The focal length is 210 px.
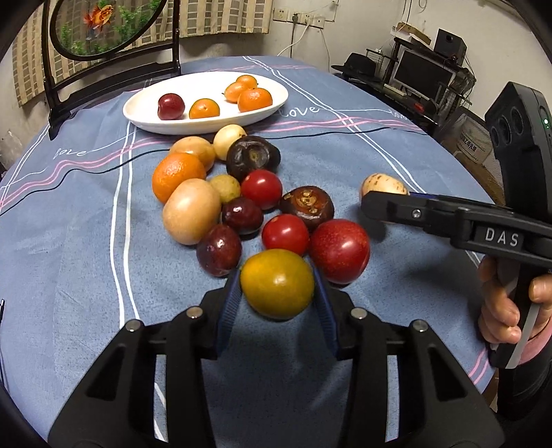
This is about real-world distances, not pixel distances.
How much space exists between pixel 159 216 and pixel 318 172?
0.154 metres

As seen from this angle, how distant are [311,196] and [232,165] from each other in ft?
0.228

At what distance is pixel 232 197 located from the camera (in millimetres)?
159

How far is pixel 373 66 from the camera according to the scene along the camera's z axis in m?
0.938

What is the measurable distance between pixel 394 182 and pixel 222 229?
119 millimetres

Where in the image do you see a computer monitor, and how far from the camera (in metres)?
(422, 74), 0.890 metres

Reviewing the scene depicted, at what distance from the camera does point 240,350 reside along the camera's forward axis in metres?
0.101

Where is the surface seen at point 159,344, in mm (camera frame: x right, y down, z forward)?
(-44, 48, 62)

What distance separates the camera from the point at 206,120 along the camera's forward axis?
0.196 meters

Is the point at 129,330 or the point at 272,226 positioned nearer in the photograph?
the point at 129,330

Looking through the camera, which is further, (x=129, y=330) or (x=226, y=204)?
(x=226, y=204)

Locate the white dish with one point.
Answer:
(145, 116)

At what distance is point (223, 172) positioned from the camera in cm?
19.5

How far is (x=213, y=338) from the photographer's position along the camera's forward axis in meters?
0.065

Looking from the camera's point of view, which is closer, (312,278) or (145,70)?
(312,278)

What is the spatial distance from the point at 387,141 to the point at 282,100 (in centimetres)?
16.9

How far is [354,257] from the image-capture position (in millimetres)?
114

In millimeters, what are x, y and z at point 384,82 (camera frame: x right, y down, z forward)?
(664, -834, 972)

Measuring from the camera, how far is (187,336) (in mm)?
61
